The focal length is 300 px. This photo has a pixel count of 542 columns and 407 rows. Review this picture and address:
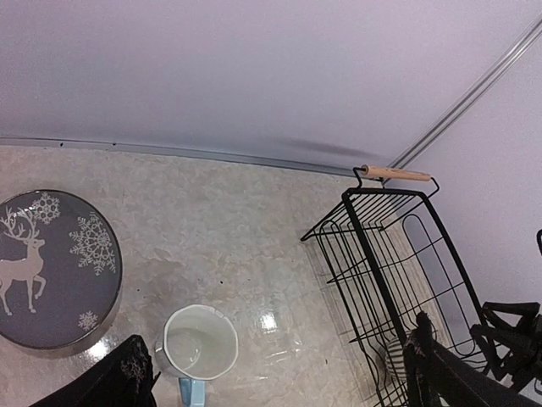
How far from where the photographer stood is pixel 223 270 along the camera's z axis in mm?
467

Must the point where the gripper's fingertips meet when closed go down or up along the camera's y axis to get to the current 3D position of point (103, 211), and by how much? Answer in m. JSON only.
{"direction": "up", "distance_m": 0.039}

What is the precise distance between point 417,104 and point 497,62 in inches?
11.25

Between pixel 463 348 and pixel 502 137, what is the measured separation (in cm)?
57.7

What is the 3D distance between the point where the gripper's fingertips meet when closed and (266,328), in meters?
0.380

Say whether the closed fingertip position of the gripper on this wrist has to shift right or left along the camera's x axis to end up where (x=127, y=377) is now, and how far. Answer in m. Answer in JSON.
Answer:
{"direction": "left", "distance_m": 0.048}

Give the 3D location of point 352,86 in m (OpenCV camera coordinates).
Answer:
(0.166, -0.242, 0.567)

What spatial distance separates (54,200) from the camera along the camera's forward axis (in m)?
0.337

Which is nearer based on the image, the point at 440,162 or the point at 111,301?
the point at 111,301

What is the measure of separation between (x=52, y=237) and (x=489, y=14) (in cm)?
91.2

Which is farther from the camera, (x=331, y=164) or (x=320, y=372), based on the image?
(x=331, y=164)

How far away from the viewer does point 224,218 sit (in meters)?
0.526

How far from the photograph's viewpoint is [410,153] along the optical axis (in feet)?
2.787

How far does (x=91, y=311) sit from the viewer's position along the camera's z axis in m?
0.294

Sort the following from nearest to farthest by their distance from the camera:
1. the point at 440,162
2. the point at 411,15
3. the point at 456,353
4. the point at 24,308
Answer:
the point at 24,308, the point at 411,15, the point at 456,353, the point at 440,162

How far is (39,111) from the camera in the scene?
387 millimetres

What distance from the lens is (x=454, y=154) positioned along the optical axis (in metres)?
0.740

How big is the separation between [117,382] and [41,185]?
1.476 feet

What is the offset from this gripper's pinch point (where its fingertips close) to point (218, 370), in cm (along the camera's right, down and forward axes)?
(-5.7, 12.4, 18.4)

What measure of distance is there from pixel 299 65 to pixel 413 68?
27.3cm

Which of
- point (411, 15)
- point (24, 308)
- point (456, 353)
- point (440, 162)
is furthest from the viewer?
point (440, 162)

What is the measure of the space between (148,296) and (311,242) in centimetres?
33.4

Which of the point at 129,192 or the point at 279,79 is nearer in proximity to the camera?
the point at 129,192

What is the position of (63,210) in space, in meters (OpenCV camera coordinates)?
(-0.283, 0.009, 0.340)

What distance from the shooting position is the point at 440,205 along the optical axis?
0.777 metres

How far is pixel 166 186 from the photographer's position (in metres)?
0.501

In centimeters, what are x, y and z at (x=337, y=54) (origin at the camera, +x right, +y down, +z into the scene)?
(11.9, -27.1, 48.9)
